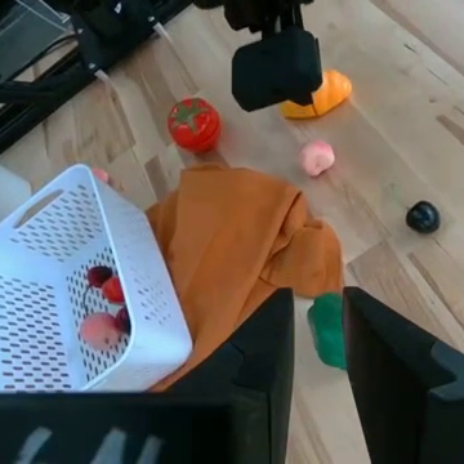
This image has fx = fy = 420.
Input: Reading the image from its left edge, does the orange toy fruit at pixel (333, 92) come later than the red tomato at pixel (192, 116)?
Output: yes
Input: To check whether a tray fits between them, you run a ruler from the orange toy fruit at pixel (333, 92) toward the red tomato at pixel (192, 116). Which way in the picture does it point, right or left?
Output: left
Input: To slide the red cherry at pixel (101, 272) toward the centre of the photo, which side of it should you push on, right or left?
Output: left
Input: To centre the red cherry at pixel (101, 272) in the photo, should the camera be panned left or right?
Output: left
